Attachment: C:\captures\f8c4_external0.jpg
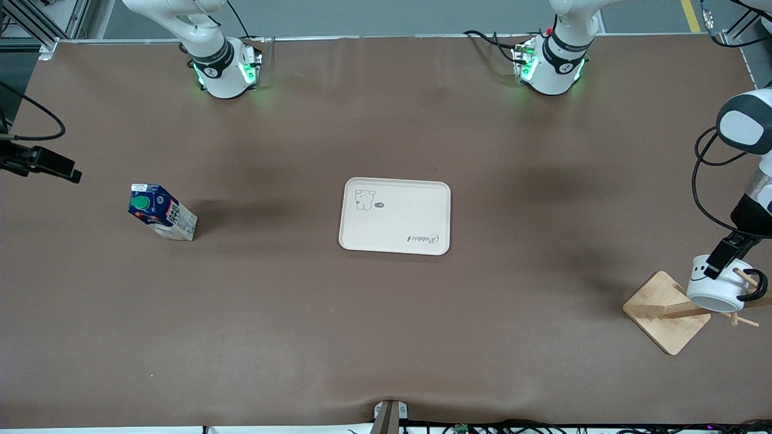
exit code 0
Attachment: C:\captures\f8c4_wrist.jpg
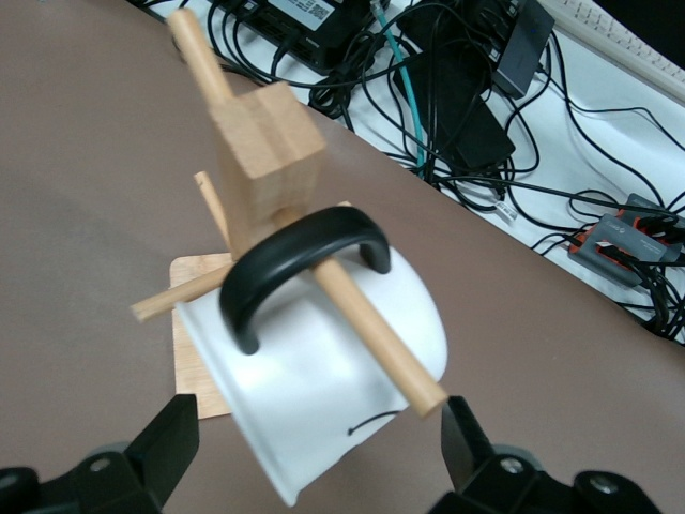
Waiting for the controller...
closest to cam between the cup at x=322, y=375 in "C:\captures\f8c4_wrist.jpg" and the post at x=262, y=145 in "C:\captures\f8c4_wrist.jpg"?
The post.

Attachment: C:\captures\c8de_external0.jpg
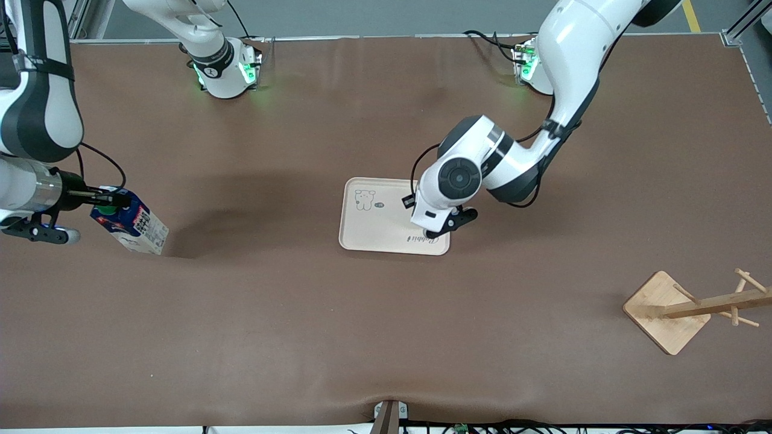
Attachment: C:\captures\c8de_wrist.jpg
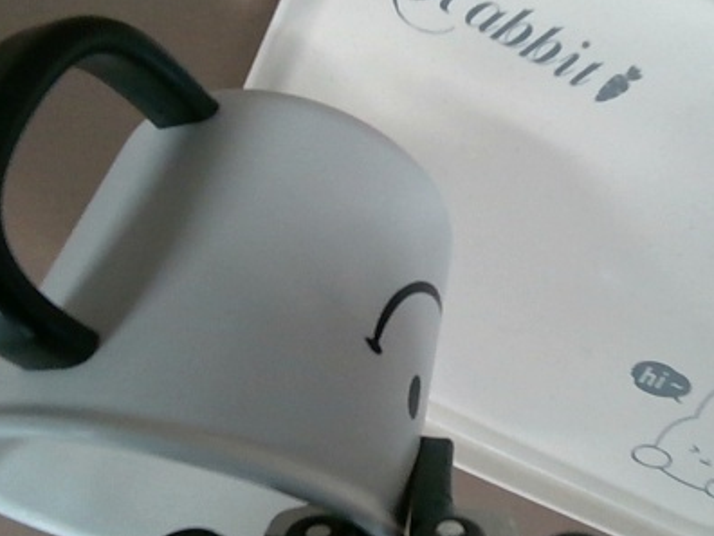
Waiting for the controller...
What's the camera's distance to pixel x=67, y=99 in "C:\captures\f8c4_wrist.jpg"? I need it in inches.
18.4 inches.

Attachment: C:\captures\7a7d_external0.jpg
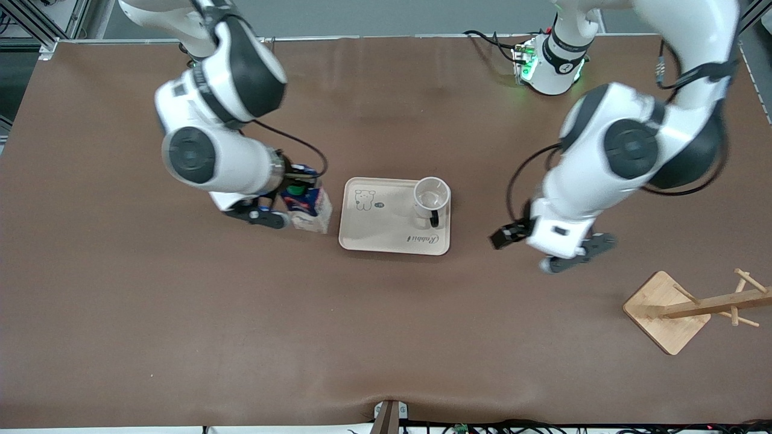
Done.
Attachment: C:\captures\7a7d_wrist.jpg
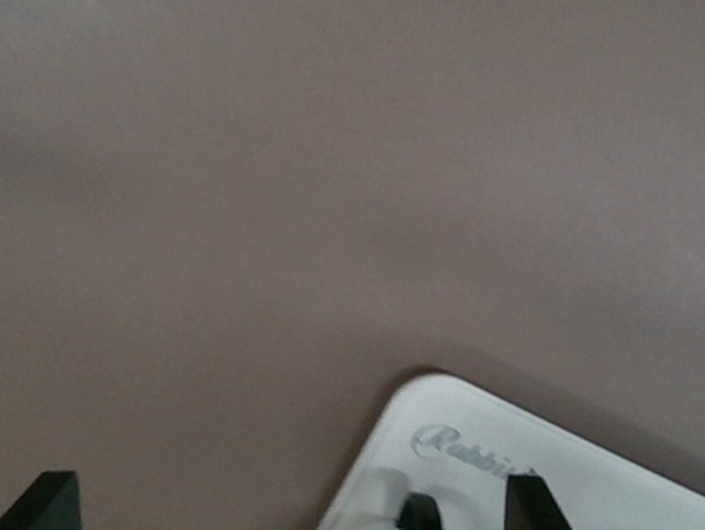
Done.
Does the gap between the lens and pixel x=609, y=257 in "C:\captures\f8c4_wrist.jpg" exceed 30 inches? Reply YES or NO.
NO.

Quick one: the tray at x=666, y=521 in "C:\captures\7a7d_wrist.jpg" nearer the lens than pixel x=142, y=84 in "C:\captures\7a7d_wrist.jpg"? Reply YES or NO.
NO.

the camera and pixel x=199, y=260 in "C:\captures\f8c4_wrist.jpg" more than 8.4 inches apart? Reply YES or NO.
YES.

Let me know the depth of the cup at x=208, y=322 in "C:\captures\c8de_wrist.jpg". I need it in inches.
5.0 inches.

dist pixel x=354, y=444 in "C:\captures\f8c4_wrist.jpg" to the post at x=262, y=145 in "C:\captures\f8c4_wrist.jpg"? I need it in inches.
4.7 inches.

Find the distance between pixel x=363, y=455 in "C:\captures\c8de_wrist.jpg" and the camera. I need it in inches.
5.0 inches.

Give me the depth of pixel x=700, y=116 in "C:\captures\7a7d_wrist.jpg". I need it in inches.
18.0 inches.

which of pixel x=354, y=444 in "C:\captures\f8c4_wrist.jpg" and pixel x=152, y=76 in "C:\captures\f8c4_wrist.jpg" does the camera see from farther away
Pixel x=152, y=76 in "C:\captures\f8c4_wrist.jpg".

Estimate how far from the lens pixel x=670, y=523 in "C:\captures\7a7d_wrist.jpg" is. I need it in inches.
20.2 inches.

